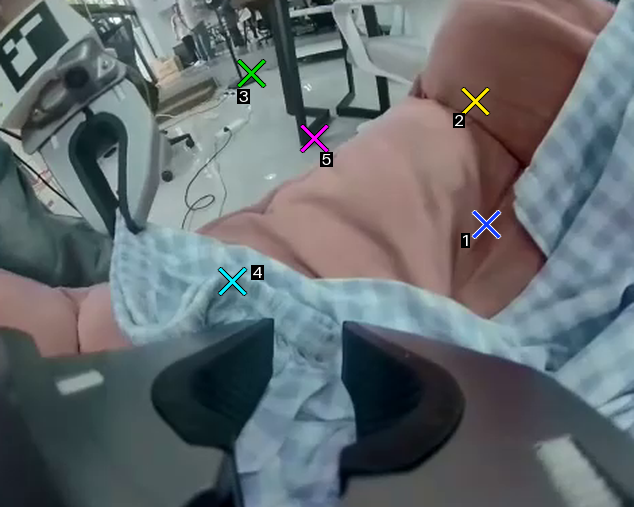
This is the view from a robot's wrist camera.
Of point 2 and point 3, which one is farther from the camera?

point 3

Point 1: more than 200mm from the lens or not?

no

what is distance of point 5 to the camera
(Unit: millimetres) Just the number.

922

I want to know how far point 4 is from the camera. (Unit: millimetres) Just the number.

132

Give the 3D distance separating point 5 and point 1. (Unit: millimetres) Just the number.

988

